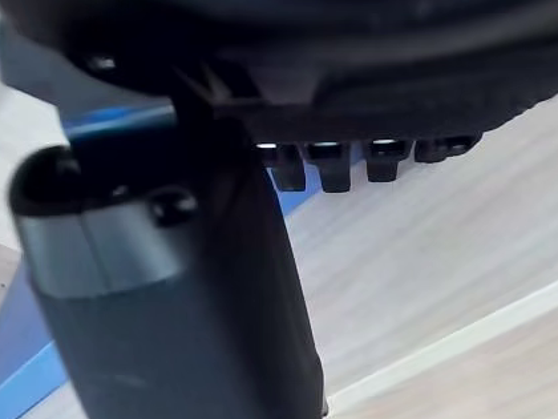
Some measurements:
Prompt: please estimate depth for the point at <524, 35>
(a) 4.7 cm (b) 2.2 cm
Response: (a)

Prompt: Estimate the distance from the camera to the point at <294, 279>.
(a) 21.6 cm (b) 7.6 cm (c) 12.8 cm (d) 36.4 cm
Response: (b)

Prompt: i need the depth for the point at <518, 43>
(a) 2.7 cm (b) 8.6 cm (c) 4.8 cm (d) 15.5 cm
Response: (c)

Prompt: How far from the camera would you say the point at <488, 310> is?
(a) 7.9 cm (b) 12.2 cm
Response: (b)

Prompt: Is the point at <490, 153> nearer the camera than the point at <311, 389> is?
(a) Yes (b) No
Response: (b)

